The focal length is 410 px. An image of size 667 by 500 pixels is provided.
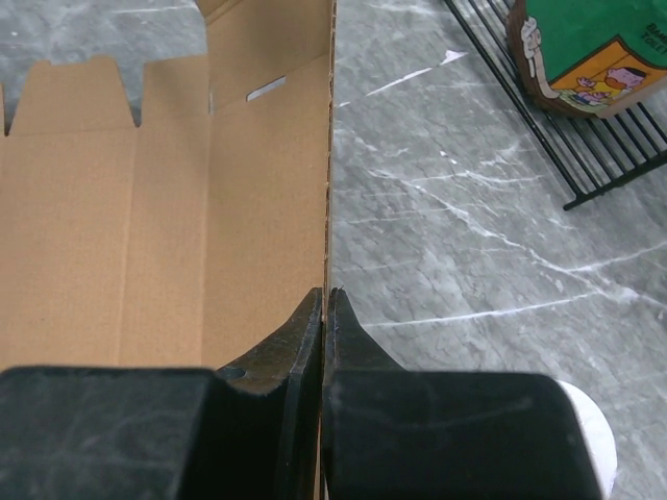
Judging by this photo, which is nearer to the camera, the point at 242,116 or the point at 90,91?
the point at 242,116

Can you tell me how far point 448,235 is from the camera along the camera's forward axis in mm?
302

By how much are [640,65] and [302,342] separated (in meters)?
0.284

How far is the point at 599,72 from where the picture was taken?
0.266 metres

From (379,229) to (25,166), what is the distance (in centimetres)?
22.8

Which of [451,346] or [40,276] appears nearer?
[40,276]

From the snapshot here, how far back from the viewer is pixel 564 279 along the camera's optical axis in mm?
306

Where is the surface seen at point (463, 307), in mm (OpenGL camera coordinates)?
(87, -43, -291)

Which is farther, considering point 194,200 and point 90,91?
point 90,91

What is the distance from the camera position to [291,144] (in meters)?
0.191

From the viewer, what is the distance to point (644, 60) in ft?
0.812

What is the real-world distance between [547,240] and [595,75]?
117 mm

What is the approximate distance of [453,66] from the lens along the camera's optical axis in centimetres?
33.6

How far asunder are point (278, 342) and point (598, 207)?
323 mm

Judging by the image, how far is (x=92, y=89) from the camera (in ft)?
0.825

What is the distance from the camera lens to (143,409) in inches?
1.26

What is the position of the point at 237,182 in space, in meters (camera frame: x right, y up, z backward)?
(-0.054, 0.033, -0.211)

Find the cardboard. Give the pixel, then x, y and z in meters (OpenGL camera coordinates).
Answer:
[156,207], at (-0.105, 0.023, -0.232)
